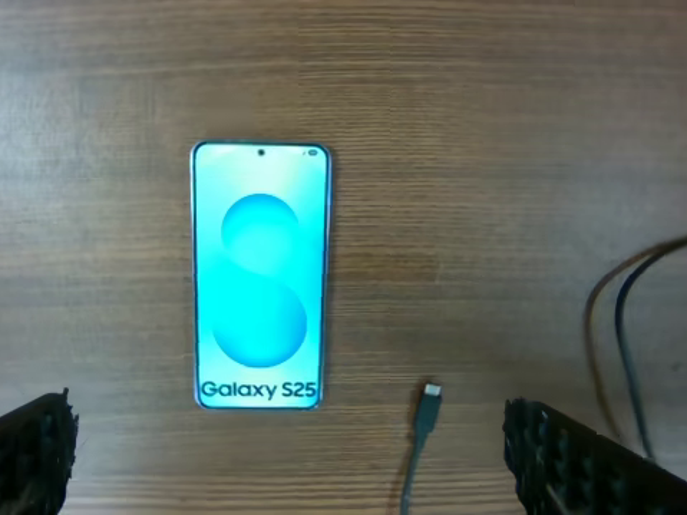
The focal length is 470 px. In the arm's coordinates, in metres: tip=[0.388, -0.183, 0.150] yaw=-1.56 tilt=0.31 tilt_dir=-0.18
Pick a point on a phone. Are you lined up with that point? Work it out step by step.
Phone: pixel (258, 180)
Where the gripper would land: (280, 276)
Gap right in the picture ≈ -0.010 m
Gap up in the picture ≈ 0.051 m
Picture right, in the arm's axes = (cos(yaw), sin(yaw)) = (cos(-1.56), sin(-1.56)) = (0.011, -1.000)
Picture up, in the arm's axes = (-sin(yaw), cos(yaw)) = (1.000, 0.011)
Move = gap right × picture right + gap up × picture up = -0.010 × (0.011, -1.000) + 0.051 × (1.000, 0.011) = (0.051, 0.011) m
Goal = tip + move = (0.388, -0.183) + (0.051, 0.011) = (0.439, -0.172) m
Distance to move = √(0.051² + 0.011²) = 0.052 m
Lined up (within 0.02 m)? 0.052 ≥ 0.02, so no
